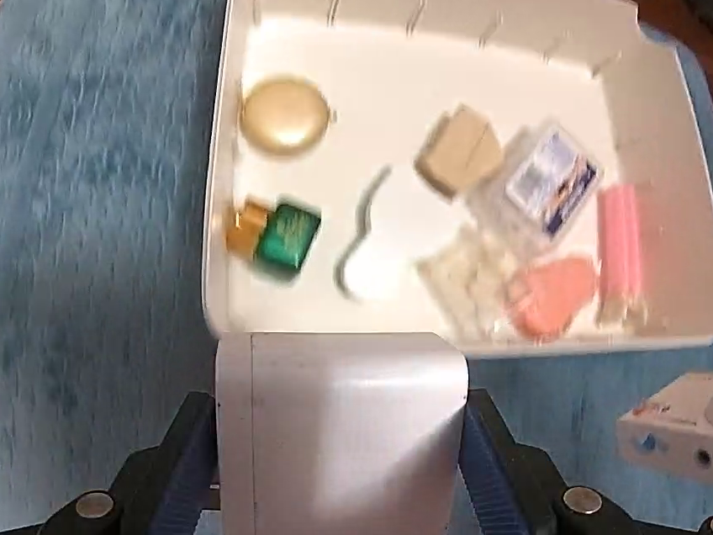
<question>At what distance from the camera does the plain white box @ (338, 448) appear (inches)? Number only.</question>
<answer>4.2</answer>
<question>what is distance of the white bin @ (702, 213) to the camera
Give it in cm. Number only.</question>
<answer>28.0</answer>
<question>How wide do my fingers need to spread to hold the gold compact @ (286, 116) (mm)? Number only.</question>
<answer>56</answer>
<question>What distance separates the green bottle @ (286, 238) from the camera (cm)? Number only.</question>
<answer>26.8</answer>
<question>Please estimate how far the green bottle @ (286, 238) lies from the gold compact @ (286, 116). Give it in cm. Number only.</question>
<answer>8.6</answer>
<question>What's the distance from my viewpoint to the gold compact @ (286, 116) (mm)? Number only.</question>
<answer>306</answer>
